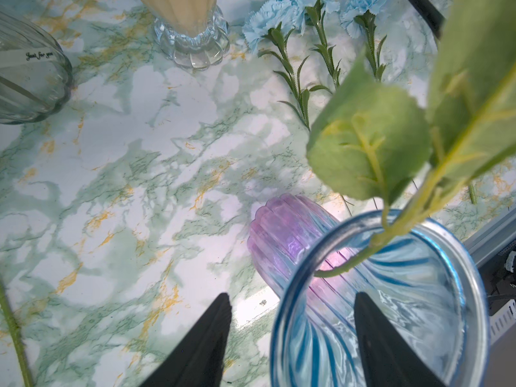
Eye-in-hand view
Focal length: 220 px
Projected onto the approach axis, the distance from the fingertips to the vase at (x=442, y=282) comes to 1.9 centimetres.
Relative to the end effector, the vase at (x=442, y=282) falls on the right.
